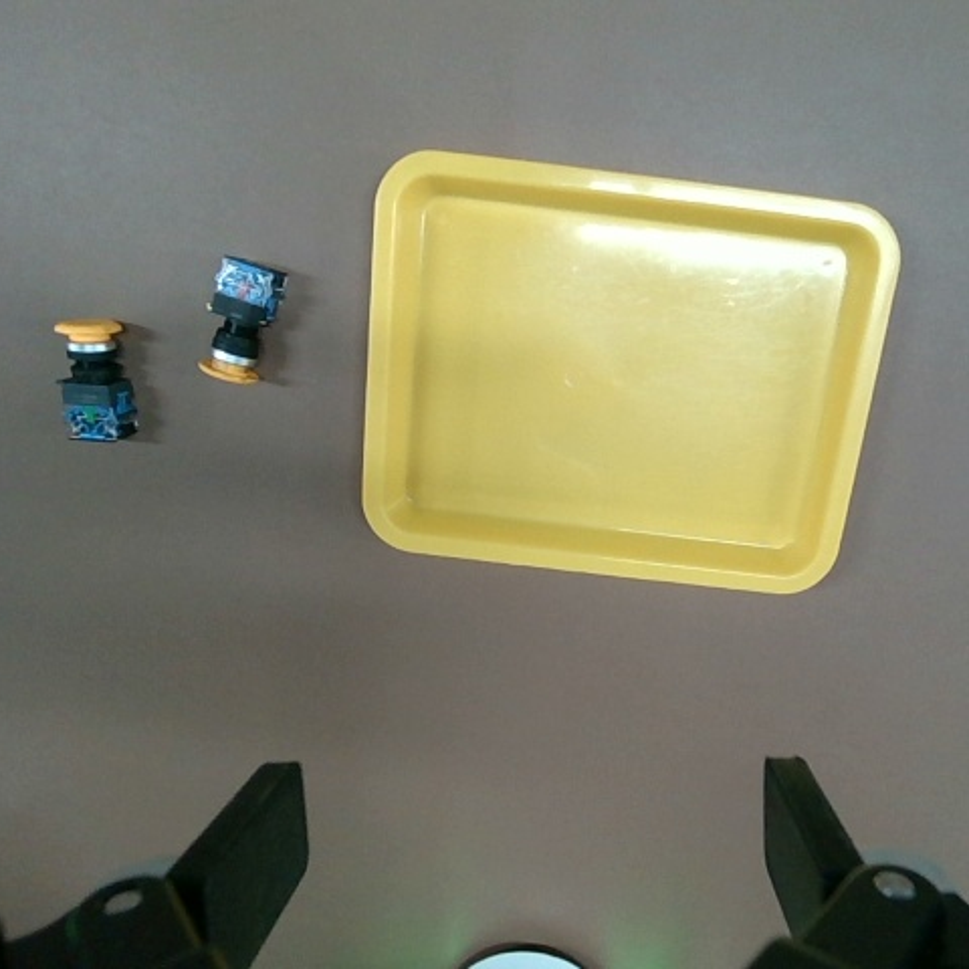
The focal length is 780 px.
vertical distance from gripper axis to the yellow tray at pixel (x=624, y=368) (end-effector frame)?
A. up by 0.10 m B. down by 0.10 m
A. up by 0.10 m
Estimate the camera's range to the yellow tray.
A. 0.06 m B. 0.25 m C. 0.12 m D. 0.54 m
D. 0.54 m
Check whether the yellow tray lies right of the TCP.
A. Yes B. No
A. Yes
